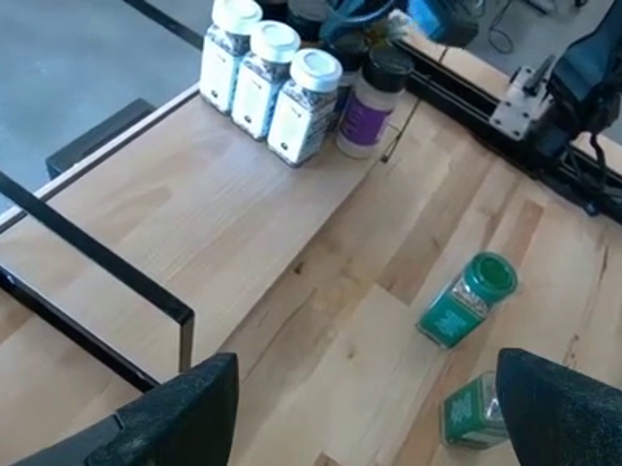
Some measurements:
> What does the dark-lidded spice jar at (484,285) measure across (millimeters)? A rough figure will do. Digits only.
42
> Estimate, in the real 3D scene, the distance from the dark-lidded spice jar at (484,285) to the purple label at (363,121). (in millimeters) A rough figure will do. Digits only.
209
> Report the depth value at the dark-lidded spice jar at (484,285). (in millimeters) A rough figure will do. Digits only.
426
> Quick one: depth of the purple label at (363,121) (millimeters)? A rough figure will do. Digits only.
512
